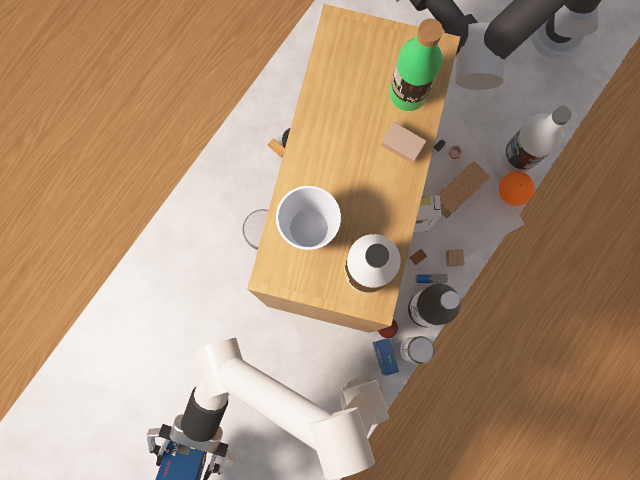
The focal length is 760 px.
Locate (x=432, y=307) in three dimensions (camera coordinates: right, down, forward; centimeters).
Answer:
(20.3, 12.2, 137.4)

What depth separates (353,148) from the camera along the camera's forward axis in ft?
3.801

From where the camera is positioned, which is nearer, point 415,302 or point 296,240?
point 296,240

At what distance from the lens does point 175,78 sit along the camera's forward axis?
2.325 m

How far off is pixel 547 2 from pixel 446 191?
443 millimetres

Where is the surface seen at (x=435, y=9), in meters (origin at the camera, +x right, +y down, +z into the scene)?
(0.205, -0.410, 1.354)

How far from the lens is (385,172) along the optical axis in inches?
45.41

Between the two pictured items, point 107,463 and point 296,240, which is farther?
point 107,463

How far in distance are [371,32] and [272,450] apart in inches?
33.70

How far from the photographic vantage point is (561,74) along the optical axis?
65.77 inches

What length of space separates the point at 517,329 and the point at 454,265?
726mm

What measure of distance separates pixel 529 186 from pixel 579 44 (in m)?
0.346

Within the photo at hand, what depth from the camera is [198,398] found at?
3.810ft

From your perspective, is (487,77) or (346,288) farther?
(487,77)

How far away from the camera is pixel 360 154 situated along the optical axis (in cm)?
115.7

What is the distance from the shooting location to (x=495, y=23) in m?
1.302

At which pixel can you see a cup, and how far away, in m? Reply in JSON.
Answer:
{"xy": [308, 217], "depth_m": 1.139}

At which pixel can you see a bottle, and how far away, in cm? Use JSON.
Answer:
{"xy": [434, 306], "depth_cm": 136.7}

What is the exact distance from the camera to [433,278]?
5.206ft
